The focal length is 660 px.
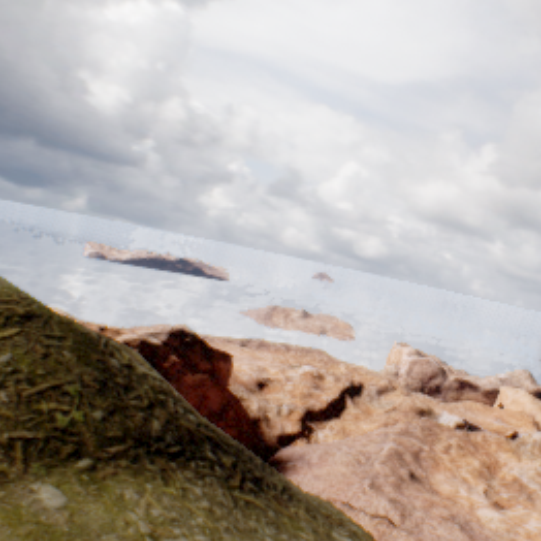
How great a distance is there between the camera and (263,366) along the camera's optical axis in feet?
244

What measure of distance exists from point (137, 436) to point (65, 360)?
397cm

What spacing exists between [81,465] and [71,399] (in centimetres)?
302

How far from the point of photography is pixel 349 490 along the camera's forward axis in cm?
4201

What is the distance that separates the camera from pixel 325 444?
56.0 m

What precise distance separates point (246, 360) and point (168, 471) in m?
50.5

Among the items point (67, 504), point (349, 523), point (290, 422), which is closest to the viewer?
point (67, 504)

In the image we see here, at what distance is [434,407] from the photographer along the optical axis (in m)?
65.3

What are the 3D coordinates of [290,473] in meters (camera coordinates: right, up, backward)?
(2.04, -14.83, -49.15)

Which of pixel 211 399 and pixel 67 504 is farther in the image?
pixel 211 399

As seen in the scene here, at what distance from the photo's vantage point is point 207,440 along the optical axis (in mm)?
29838

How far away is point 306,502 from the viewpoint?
33158mm

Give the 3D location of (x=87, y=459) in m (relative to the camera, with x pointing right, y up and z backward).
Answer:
(-5.56, -6.30, -24.12)

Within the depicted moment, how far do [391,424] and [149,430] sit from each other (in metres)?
37.9

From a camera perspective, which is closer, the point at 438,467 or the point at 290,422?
the point at 438,467

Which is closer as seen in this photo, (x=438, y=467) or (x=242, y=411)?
(x=438, y=467)

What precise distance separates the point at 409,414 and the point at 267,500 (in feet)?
117

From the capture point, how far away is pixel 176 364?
45.8 metres

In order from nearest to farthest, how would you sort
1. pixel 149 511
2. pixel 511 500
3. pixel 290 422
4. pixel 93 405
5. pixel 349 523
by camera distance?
1. pixel 149 511
2. pixel 93 405
3. pixel 349 523
4. pixel 511 500
5. pixel 290 422

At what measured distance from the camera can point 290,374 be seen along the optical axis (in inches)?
2872

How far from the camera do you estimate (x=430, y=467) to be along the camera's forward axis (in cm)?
4813

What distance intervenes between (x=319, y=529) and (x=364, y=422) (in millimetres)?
34586

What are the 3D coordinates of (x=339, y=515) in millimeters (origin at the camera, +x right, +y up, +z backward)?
(4214, -13614, -37008)
